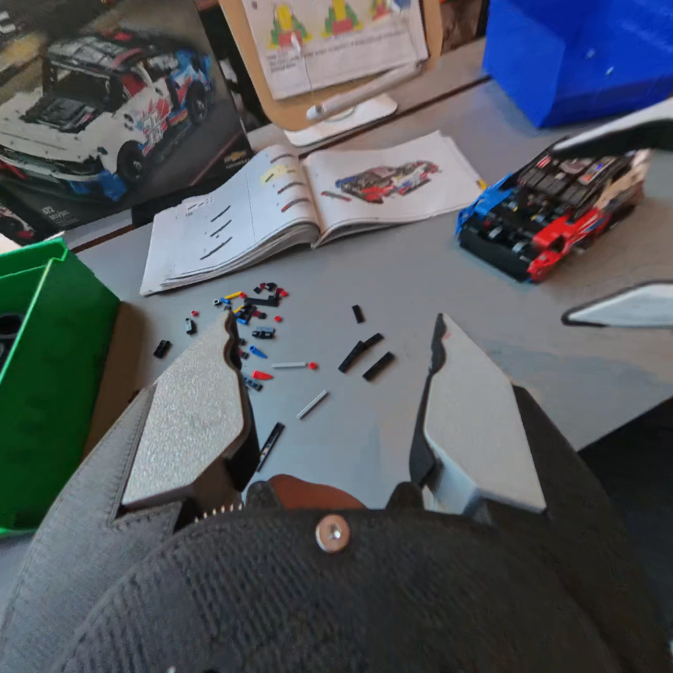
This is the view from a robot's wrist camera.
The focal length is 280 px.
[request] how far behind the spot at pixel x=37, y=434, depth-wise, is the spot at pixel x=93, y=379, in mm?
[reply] 75mm
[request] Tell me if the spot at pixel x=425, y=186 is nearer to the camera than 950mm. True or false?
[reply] true
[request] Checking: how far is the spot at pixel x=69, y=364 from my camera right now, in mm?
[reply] 305mm
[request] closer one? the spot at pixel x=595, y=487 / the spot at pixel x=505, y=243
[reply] the spot at pixel x=595, y=487
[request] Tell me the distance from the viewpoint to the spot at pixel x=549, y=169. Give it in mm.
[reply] 312mm
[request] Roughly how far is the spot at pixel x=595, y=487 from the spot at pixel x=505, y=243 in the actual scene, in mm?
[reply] 347mm
